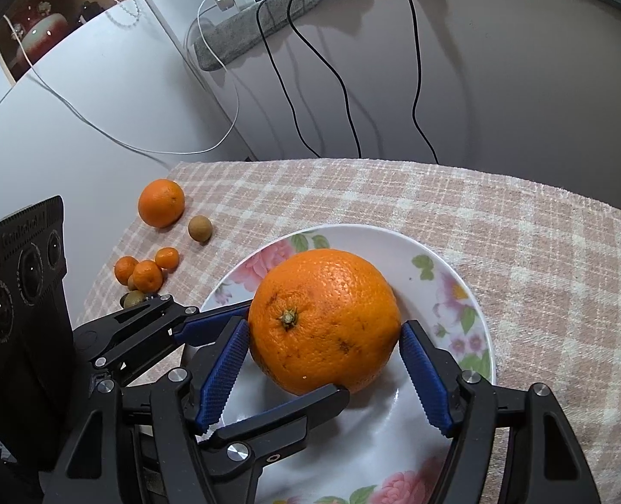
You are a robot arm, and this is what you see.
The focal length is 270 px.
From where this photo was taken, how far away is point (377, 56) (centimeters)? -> About 28.3 centimeters from the camera.
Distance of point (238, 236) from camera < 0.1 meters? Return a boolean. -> False
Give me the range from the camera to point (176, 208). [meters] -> It's 0.313 meters away.
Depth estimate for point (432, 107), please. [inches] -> 12.2 inches from the camera.
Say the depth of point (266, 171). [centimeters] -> Close to 29.9 centimeters.
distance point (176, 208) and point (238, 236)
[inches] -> Approximately 5.1 inches.
